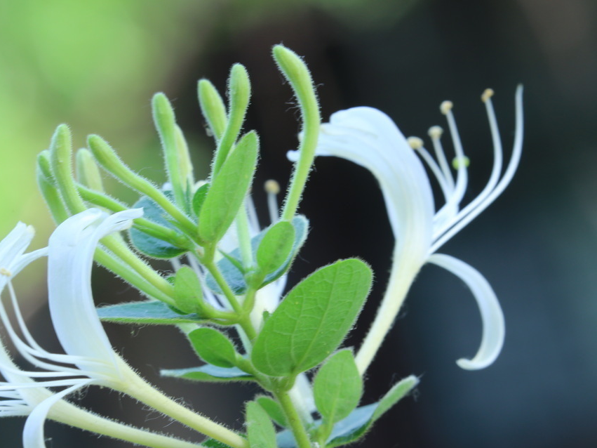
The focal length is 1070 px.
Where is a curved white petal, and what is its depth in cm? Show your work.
Pixel: (78, 283)
Edges: (78, 366), (84, 211)
Size in the image = sqrt((84 - 78)**2 + (366 - 211)**2) = 155 px
Real size ~ 1.3 cm
Depth = focal length * real size / size in the image = 1070 * 1.3 / 155 = 9.0 cm
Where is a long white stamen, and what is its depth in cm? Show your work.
Pixel: (490, 189)
Edges: (431, 254), (522, 86)
Size in the image = sqrt((522 - 431)**2 + (254 - 86)**2) = 191 px
Real size ~ 2.2 cm
Depth = focal length * real size / size in the image = 1070 * 2.2 / 191 = 12.3 cm
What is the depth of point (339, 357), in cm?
9.8
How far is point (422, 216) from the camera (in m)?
0.117
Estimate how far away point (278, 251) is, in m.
0.098
